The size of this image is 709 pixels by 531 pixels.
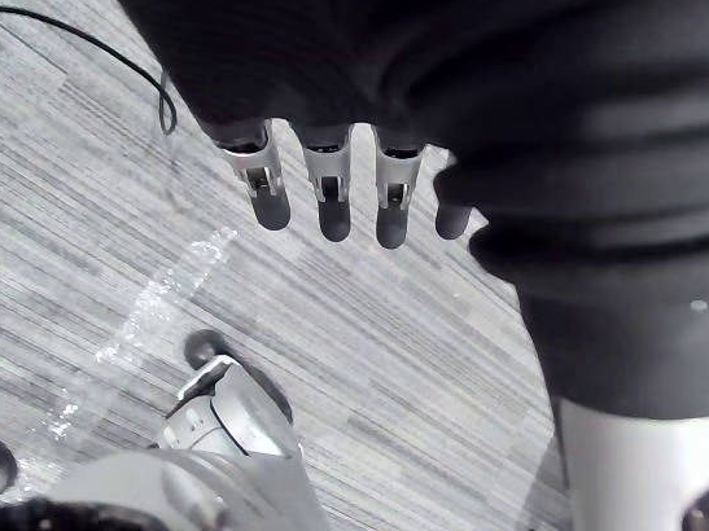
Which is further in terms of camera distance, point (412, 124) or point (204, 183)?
point (204, 183)

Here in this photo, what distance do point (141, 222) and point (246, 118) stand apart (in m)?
0.509

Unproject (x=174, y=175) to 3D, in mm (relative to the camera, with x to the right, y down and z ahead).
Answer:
(-241, -120, 546)

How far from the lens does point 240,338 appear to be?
0.570 meters

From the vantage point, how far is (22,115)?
1.619ft

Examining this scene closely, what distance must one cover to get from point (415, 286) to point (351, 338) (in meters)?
0.145

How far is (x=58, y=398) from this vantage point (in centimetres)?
49.4

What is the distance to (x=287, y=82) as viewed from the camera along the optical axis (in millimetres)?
73

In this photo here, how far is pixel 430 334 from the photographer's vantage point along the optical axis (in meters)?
0.682

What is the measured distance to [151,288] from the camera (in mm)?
532

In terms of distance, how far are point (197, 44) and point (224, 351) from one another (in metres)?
0.542

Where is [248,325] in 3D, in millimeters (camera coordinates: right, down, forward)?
(-153, 89, 575)

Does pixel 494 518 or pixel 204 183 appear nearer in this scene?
pixel 204 183

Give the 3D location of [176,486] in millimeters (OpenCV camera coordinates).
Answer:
(-68, 86, 154)

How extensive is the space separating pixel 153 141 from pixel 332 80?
553mm

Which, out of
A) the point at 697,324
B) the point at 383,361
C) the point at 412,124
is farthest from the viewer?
the point at 383,361

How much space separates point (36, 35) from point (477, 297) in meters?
0.741

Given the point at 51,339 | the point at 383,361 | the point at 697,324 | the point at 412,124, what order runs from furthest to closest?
the point at 383,361 > the point at 51,339 > the point at 412,124 > the point at 697,324

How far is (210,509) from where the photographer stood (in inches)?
6.02

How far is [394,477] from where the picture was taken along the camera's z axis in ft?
2.112

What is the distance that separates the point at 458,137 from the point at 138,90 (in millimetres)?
603

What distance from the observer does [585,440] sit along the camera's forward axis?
0.176ft

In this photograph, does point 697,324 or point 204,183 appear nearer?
point 697,324
